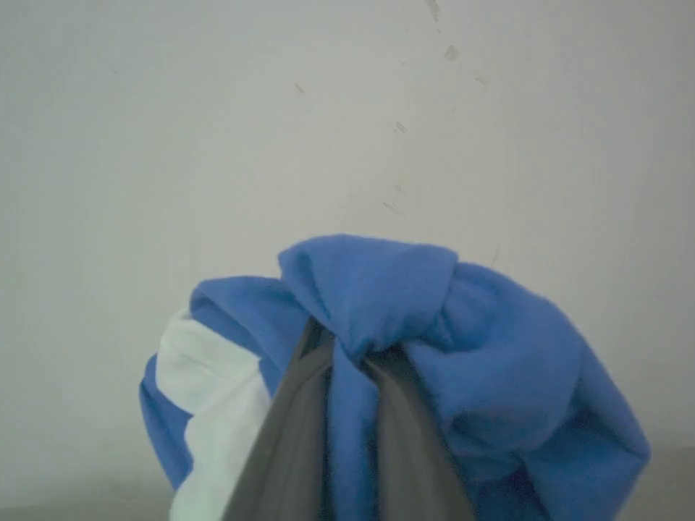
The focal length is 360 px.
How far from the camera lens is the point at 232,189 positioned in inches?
16.59

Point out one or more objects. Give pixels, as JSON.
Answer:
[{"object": "garment", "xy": [479, 375]}]

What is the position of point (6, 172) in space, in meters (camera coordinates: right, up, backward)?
(-0.395, 0.102, -0.408)

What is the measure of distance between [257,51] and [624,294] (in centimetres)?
56.6

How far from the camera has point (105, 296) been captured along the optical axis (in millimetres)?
449

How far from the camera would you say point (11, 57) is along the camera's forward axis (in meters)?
0.38

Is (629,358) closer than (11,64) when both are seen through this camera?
No

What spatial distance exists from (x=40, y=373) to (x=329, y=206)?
1.444 ft

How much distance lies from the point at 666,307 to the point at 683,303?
2.8 centimetres

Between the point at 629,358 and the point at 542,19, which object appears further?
the point at 629,358

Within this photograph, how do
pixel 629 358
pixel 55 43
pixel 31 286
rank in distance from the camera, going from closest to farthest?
pixel 55 43 → pixel 31 286 → pixel 629 358

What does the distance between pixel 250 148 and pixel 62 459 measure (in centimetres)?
51.2

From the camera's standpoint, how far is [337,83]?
395 millimetres

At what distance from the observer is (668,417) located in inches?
21.06

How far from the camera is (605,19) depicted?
39.4 cm

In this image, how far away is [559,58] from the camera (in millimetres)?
396

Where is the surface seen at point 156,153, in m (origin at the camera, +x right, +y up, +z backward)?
(-0.218, 0.122, -0.409)

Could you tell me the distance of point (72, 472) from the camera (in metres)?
0.51
